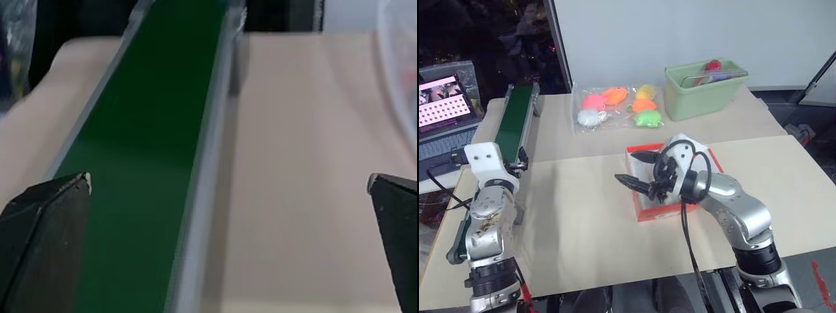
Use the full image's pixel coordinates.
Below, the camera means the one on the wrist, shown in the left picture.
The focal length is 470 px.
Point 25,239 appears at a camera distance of 3 in.
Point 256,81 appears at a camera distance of 18 in.
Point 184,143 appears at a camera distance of 11 in.
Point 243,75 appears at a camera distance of 18 in.
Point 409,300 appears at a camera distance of 3 in.
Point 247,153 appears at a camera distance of 15 in.
